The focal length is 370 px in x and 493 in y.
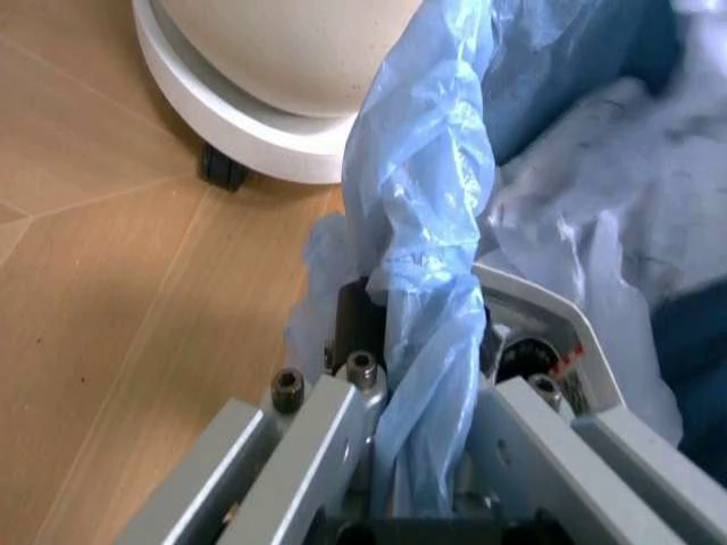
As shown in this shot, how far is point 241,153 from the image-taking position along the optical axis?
1.315ft

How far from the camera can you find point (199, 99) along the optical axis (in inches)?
14.81

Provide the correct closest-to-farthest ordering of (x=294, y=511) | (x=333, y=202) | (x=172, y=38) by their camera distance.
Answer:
1. (x=294, y=511)
2. (x=172, y=38)
3. (x=333, y=202)

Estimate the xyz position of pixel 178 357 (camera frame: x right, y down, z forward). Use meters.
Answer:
(-0.194, 0.067, 0.392)

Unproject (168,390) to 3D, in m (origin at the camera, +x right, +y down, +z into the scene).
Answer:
(-0.199, 0.091, 0.380)

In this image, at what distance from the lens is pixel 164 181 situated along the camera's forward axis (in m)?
0.445

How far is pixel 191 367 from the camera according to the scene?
393 millimetres

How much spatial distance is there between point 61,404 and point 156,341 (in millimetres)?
89

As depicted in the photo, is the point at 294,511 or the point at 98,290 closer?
the point at 294,511

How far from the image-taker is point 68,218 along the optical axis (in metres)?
0.400

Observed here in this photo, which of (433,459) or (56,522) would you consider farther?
(56,522)

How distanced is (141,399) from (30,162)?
0.787 ft

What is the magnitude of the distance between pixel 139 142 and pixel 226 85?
152 mm

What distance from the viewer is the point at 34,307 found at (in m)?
0.366

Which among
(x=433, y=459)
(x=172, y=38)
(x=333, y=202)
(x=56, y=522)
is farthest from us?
(x=333, y=202)

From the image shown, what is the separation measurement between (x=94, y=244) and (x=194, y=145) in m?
0.146

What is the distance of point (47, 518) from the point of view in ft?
1.057

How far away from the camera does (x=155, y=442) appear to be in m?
0.362

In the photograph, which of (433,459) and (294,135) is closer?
(433,459)

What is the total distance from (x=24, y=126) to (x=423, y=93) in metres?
0.514

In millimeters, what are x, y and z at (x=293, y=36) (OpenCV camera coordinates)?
(-53, -142, 292)

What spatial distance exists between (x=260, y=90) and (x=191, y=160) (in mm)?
165

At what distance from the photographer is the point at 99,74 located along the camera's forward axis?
0.461 metres
